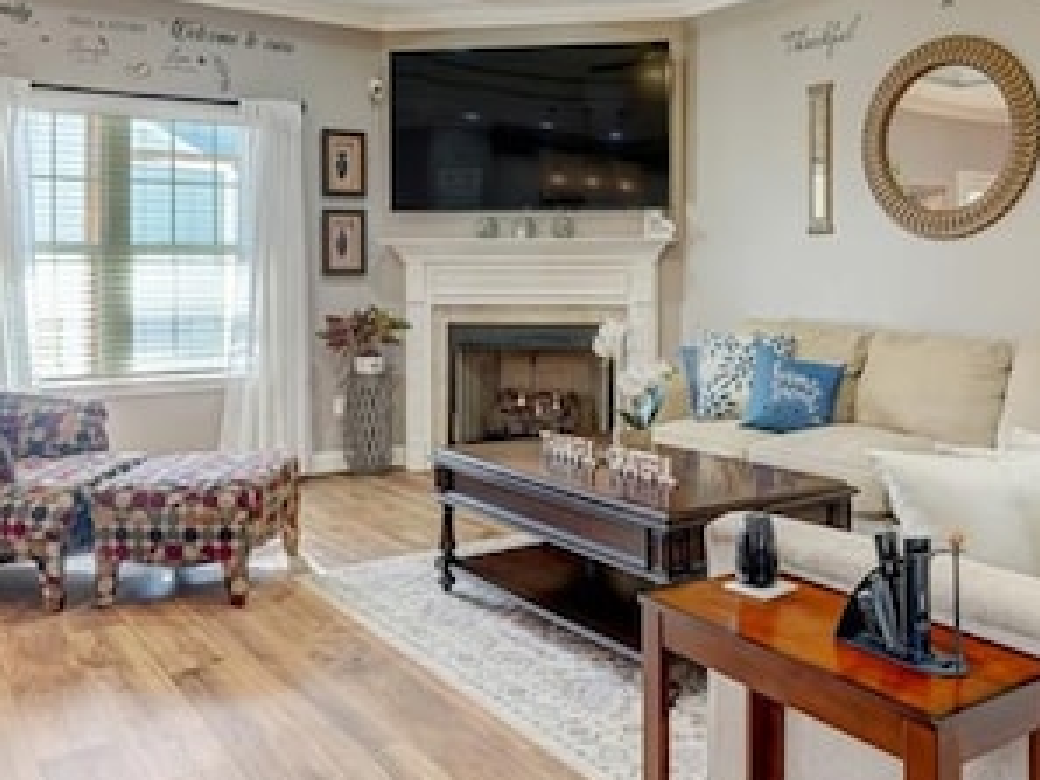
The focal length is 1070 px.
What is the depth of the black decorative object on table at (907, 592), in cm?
156.3
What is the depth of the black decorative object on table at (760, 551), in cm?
187.1
